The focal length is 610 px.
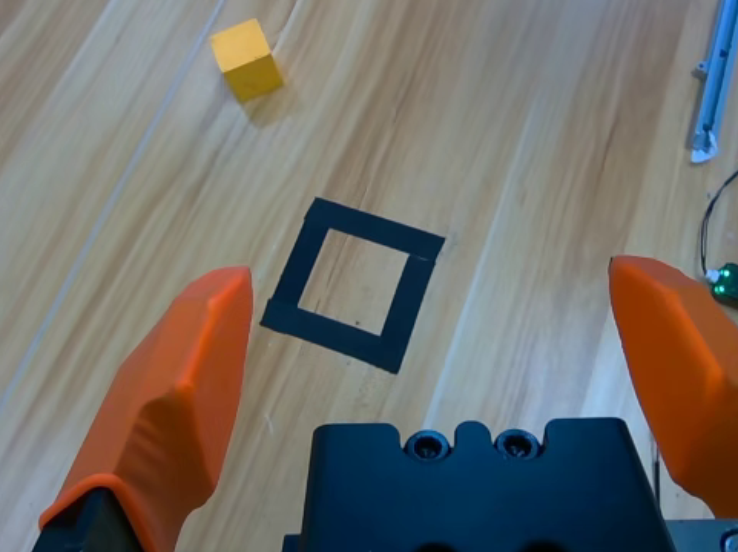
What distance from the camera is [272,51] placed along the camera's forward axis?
49.5cm

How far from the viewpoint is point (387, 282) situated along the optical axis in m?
0.422

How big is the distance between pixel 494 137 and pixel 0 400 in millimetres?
403

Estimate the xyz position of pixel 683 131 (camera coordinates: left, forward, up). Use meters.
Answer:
(-0.229, 0.424, 0.106)

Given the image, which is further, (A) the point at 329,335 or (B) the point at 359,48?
(B) the point at 359,48

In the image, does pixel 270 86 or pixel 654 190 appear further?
pixel 270 86

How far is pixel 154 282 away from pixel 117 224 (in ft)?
0.196

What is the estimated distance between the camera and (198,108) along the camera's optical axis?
0.488 m

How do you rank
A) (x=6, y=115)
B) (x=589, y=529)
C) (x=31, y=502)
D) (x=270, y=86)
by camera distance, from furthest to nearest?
(x=6, y=115)
(x=270, y=86)
(x=31, y=502)
(x=589, y=529)

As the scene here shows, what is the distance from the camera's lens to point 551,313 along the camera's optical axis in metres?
0.400

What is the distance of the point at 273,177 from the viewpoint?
0.460m

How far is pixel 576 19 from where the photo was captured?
46.5cm

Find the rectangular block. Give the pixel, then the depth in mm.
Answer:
[246, 60], 446 mm

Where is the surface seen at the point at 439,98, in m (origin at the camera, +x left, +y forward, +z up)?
(-0.055, 0.460, 0.137)

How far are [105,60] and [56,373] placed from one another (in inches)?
10.46

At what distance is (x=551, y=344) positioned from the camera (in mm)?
394

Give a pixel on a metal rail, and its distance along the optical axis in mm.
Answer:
[726, 31], 431 mm

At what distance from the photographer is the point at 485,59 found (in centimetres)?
46.5

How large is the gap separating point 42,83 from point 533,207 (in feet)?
1.392
